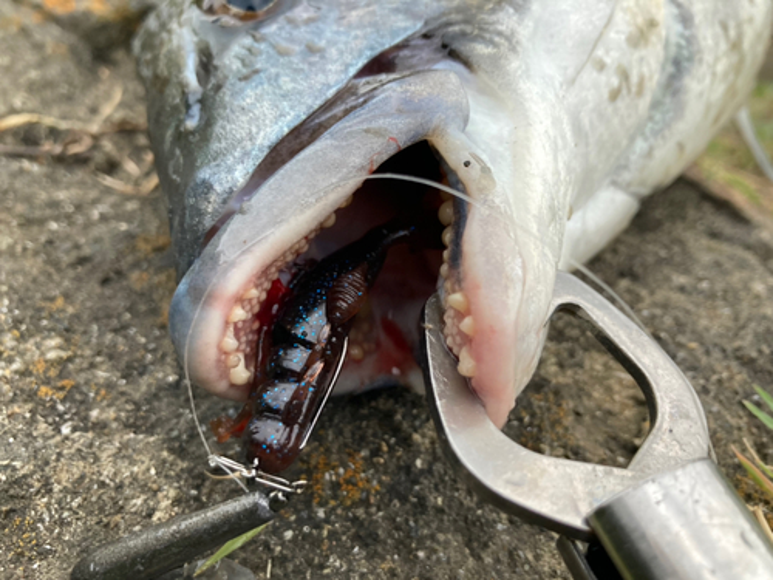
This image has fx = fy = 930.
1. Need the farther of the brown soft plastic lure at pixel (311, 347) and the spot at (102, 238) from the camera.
the spot at (102, 238)
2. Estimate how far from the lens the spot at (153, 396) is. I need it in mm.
roughly 210 millimeters
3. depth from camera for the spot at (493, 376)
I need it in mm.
roughly 162 millimeters
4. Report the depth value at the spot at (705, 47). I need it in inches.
roughly 9.6 inches
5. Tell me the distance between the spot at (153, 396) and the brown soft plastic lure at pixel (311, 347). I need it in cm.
roughly 5.3 centimeters
